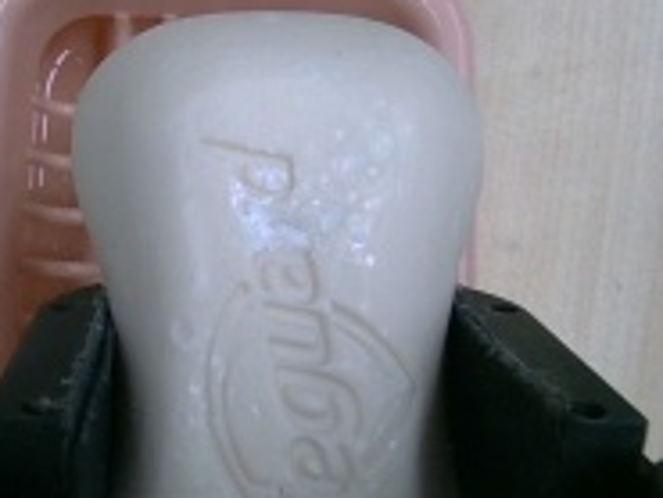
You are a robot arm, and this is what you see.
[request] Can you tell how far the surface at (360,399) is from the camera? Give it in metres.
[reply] 0.08 meters
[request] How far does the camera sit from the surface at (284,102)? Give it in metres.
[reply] 0.09 meters
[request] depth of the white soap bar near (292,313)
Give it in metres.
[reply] 0.08 meters
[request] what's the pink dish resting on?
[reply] a pale, wood-look surface
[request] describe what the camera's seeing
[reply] A wet white bar of soap with embossed lettering sits between two black gripper jaws, with a pink slatted soap dish beneath it on a pale wood-look surface.
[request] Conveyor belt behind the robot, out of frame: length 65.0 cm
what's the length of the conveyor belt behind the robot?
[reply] 65.0 cm
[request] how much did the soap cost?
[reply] I can't tell the price from the photo.
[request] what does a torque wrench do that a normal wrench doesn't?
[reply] It lets you tighten a fastener to a specific torque.
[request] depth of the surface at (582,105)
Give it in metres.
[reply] 0.17 meters
